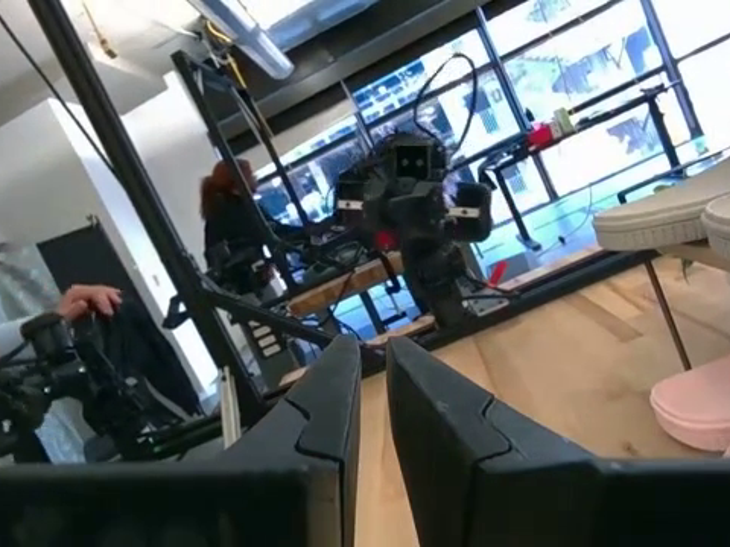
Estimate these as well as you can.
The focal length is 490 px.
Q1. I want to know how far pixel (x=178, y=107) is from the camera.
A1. 12.4 ft

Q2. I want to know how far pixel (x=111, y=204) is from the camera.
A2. 11.5 ft

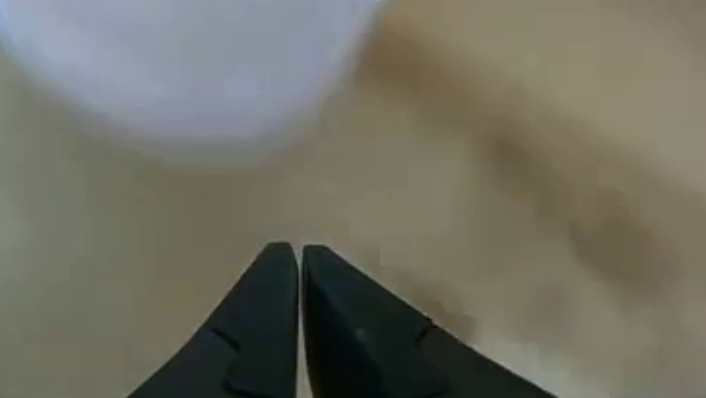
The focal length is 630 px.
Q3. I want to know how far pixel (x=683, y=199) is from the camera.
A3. 0.6 ft

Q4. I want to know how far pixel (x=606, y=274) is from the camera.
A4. 0.6 ft

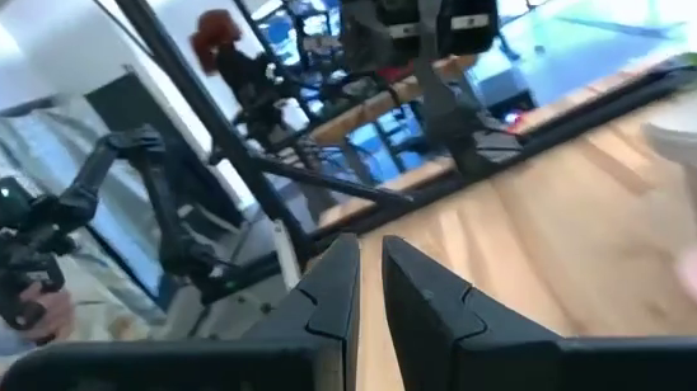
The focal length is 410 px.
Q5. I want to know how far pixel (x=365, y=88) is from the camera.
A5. 6.2 ft

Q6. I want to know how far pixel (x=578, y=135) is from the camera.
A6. 2.3 ft

